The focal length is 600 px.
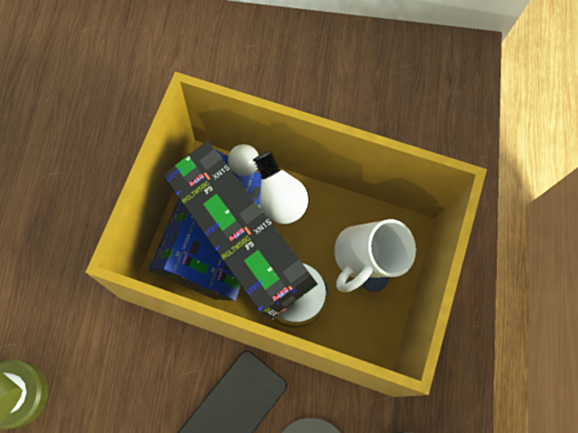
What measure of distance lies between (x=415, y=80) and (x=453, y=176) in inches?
10.19

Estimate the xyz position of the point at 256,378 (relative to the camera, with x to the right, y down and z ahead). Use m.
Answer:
(-0.041, 0.208, 0.770)

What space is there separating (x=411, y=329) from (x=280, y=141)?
0.948ft

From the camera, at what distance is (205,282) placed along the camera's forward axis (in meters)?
0.732

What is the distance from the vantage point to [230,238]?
66.2 centimetres

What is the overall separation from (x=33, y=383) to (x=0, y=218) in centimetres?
24.3

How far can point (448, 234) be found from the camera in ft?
2.393

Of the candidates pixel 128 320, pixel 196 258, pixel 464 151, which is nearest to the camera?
pixel 196 258

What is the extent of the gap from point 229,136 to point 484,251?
0.383m

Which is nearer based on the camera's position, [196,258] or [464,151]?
[196,258]

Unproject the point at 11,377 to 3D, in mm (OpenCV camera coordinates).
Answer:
(-331, 192, 702)

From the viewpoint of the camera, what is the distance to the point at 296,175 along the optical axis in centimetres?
86.1

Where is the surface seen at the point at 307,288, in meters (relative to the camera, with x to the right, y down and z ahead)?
(0.021, 0.081, 0.677)

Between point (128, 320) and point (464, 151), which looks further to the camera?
point (464, 151)

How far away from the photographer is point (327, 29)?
0.940m

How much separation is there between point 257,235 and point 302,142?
0.163 metres

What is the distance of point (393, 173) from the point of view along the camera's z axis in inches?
29.91

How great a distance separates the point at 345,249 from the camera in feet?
2.427

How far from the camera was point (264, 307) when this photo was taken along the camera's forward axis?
24.98 inches

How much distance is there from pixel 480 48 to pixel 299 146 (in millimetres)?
365

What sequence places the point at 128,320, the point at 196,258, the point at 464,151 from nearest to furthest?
the point at 196,258, the point at 128,320, the point at 464,151

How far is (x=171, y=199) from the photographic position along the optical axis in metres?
0.842
